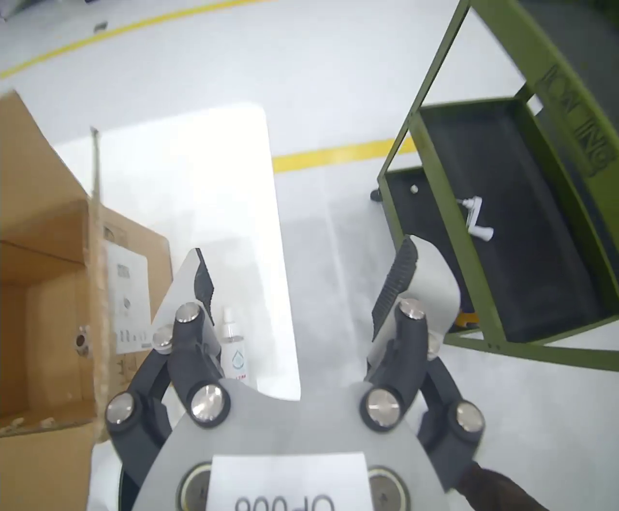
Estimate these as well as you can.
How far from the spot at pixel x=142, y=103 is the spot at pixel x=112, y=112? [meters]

0.191 meters.

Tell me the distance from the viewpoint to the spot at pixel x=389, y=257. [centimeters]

99.1 centimeters.

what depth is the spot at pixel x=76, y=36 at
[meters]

1.578 meters.

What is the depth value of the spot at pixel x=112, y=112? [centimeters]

132.7 centimeters.

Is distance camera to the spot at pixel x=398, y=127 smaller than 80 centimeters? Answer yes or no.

No.

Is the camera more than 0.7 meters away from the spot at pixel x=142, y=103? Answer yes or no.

Yes.

